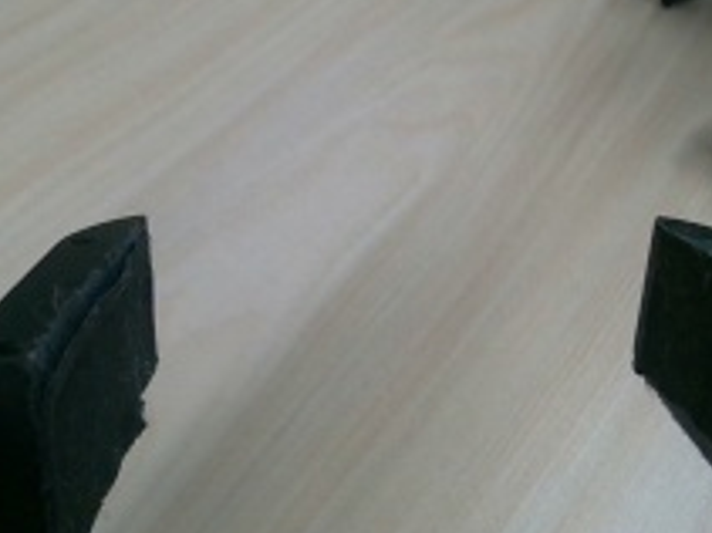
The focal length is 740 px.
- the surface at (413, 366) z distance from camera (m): 0.22
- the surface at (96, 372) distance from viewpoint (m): 0.08
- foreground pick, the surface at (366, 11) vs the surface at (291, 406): surface at (291, 406)
